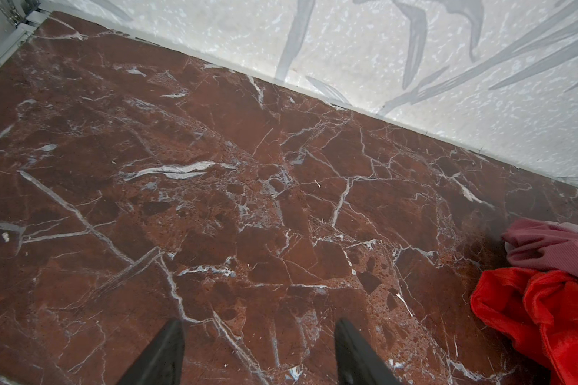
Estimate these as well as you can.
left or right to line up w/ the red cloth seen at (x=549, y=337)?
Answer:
right
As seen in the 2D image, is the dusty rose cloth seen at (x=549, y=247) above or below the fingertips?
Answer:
above
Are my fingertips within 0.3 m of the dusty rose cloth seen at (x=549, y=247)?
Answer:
no
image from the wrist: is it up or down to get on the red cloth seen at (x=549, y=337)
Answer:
down
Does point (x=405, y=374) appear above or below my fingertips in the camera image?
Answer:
below
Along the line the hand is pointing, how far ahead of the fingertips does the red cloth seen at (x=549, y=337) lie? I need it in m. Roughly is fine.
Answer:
0.11 m
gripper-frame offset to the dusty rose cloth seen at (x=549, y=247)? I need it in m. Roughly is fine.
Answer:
right: 0.36 m, then down: 0.11 m, then forward: 0.18 m
